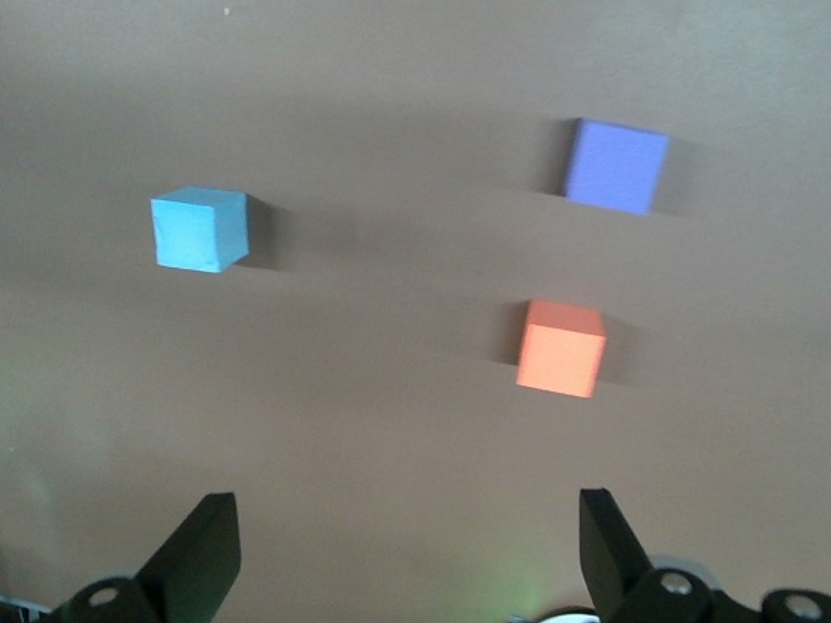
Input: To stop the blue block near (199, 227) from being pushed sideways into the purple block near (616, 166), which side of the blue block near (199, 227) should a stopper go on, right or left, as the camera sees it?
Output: right
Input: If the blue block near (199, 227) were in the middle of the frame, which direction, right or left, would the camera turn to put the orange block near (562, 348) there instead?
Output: right
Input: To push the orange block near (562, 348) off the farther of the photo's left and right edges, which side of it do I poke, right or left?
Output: right
